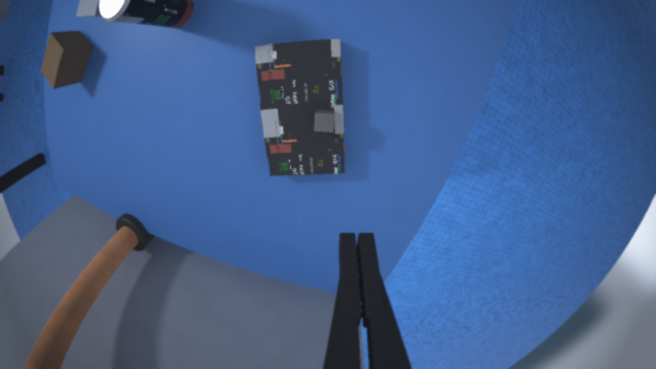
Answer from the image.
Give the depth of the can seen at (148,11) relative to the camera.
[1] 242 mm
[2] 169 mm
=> [2]
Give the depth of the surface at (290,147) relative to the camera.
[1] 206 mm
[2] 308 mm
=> [2]
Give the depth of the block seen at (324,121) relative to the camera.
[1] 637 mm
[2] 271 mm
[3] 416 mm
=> [2]
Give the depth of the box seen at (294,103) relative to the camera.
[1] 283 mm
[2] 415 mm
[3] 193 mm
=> [1]
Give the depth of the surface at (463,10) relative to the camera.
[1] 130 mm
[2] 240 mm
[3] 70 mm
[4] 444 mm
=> [2]
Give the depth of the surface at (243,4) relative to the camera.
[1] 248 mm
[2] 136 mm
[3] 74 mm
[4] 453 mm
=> [1]
